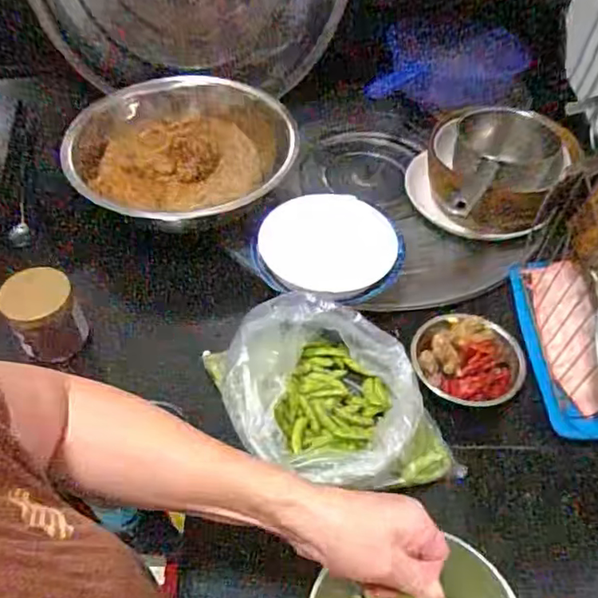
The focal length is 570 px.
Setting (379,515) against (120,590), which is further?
(379,515)

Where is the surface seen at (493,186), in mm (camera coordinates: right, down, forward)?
(266, -152, 800)

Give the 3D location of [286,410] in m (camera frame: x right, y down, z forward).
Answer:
(-0.014, 0.126, 0.636)

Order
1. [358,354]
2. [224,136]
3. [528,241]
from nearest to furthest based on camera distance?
1. [358,354]
2. [528,241]
3. [224,136]

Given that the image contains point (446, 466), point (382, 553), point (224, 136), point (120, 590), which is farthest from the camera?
point (224, 136)

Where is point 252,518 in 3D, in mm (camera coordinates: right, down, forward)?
(-32, 153, 388)

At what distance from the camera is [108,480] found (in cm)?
39.5

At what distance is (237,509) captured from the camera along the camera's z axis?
38.9 cm

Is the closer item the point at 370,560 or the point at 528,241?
the point at 370,560

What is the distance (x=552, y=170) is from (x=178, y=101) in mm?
580

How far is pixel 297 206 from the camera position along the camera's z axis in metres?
0.777

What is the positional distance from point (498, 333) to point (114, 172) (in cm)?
58.2

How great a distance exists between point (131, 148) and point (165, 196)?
99mm

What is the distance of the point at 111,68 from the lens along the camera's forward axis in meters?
1.110

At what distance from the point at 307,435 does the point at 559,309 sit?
1.179 feet

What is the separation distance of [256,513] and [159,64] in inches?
38.47

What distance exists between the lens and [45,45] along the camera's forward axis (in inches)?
41.62

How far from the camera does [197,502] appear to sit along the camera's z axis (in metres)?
0.397

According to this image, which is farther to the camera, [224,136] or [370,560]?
[224,136]

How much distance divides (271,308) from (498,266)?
1.139 feet

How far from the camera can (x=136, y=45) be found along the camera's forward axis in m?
1.082

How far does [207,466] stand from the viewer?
15.39 inches

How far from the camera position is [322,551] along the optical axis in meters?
0.374
